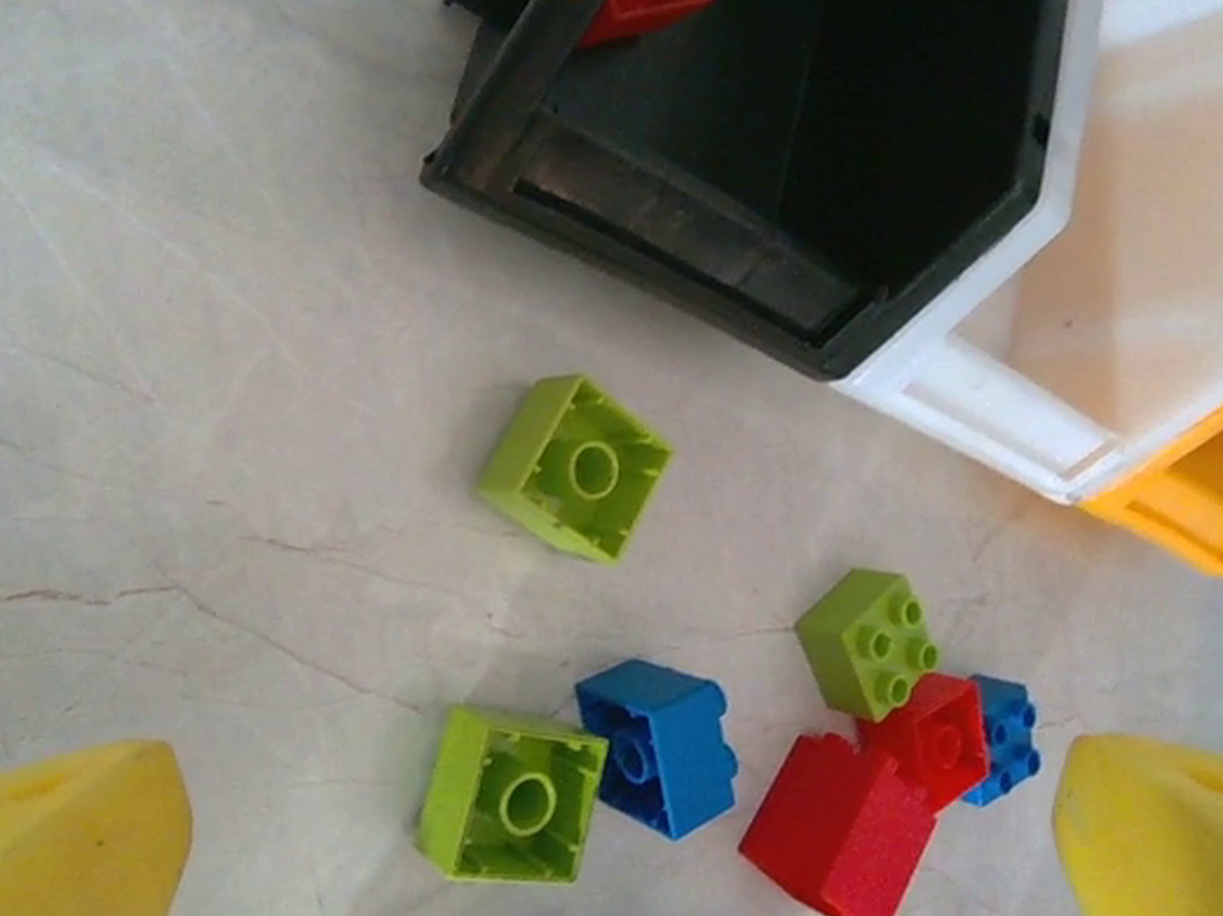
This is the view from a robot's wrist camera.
- After turning this image 90 degrees to the left, is the black container at 800,155 in the bottom or top half?
= top
- If the red lego at 842,828 is struck on the side facing toward the green lego at 509,804, which way does it get knocked from the camera's view, right or left?
= right
- For a person standing opposite the camera and facing it, which side of the green lego at 509,804 is the red lego at 842,828 on from their point of view, left or right?
= left
